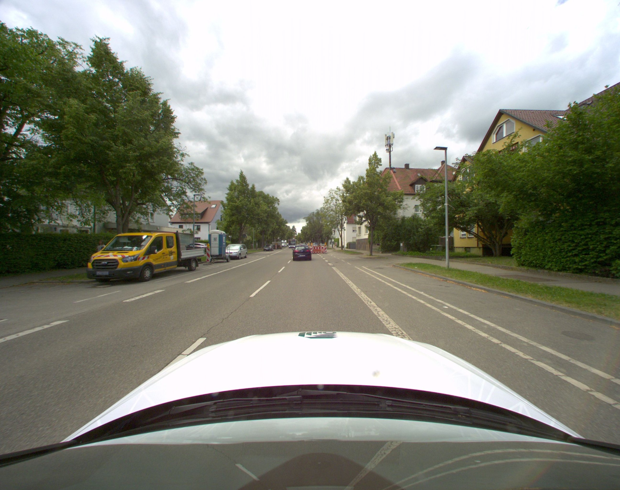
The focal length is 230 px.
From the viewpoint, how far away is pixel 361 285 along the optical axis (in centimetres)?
843

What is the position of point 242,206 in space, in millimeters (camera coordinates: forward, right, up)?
(32563, -10067, 5184)

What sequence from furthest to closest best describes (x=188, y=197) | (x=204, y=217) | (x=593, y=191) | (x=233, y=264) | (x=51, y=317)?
(x=204, y=217) > (x=188, y=197) > (x=233, y=264) > (x=593, y=191) > (x=51, y=317)

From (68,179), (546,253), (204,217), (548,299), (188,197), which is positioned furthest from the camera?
(204,217)

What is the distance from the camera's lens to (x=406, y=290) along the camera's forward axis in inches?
292

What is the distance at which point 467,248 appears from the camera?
2377cm

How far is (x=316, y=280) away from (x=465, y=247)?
20.9 meters

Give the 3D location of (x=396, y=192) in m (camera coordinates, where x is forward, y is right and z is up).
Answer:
(23.82, 8.42, 5.15)

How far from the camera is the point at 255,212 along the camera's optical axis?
33.7m

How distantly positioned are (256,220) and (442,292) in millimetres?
33044

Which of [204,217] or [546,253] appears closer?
[546,253]

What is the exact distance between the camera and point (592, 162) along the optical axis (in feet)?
23.4

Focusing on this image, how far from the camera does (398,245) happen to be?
30.7 m

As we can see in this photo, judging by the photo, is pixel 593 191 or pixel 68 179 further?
pixel 68 179

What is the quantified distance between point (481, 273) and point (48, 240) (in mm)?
21698

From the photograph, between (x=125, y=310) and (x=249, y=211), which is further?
(x=249, y=211)

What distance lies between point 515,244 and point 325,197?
110 feet

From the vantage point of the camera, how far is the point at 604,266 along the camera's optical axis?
7607 mm

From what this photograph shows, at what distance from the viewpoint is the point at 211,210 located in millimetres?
57166

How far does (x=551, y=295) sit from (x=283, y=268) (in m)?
11.8

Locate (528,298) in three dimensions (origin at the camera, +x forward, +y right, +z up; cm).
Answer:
(579, 535, -136)

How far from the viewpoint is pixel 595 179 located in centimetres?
724

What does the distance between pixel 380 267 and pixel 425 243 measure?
1137 centimetres
